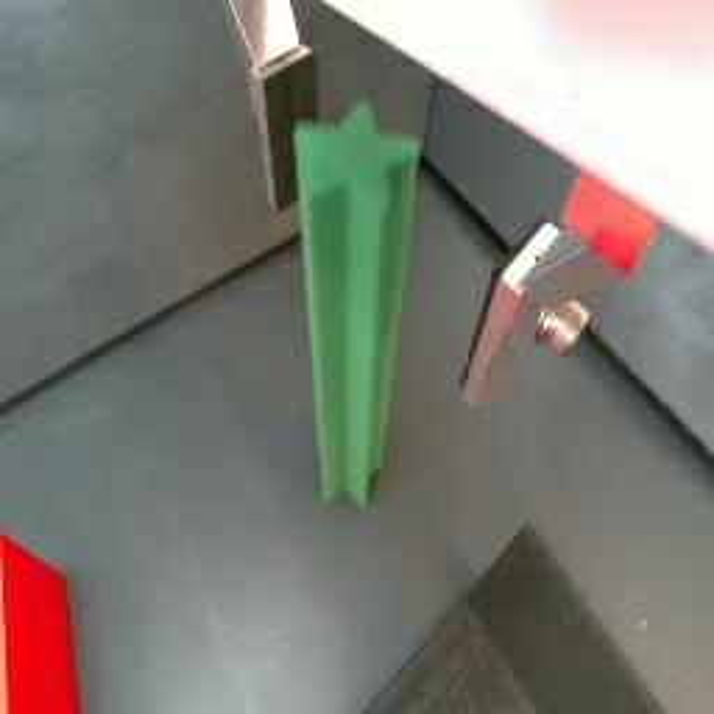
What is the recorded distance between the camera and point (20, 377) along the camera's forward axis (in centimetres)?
24.9

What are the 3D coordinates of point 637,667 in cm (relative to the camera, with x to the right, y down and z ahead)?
(13.3, 10.6, 19.9)

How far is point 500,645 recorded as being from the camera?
0.637ft

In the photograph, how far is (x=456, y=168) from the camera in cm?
33.5

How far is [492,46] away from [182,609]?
0.213 meters

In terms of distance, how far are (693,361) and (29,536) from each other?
36.3cm

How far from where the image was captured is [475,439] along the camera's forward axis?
0.249 meters

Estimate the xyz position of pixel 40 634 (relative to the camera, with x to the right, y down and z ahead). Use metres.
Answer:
(-0.127, 0.085, 0.178)

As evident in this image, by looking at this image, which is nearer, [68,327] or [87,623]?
[87,623]

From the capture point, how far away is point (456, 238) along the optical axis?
322mm

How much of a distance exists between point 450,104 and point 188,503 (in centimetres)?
28.4

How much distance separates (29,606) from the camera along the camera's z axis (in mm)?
177

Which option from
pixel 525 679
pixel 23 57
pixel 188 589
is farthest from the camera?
pixel 23 57

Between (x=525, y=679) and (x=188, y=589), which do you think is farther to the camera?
(x=188, y=589)

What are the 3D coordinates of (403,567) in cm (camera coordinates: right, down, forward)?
(2.7, 7.8, 21.8)

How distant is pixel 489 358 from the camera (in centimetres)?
11.9

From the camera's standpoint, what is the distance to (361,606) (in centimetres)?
20.9

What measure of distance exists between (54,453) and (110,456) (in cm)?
3.2

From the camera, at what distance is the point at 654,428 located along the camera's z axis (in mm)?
253

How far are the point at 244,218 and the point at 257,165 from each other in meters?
0.029

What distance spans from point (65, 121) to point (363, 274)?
21.7 centimetres

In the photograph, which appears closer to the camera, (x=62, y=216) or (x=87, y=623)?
(x=87, y=623)

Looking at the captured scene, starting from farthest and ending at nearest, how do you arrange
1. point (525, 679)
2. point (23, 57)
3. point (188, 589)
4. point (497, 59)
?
point (23, 57) > point (188, 589) > point (525, 679) > point (497, 59)
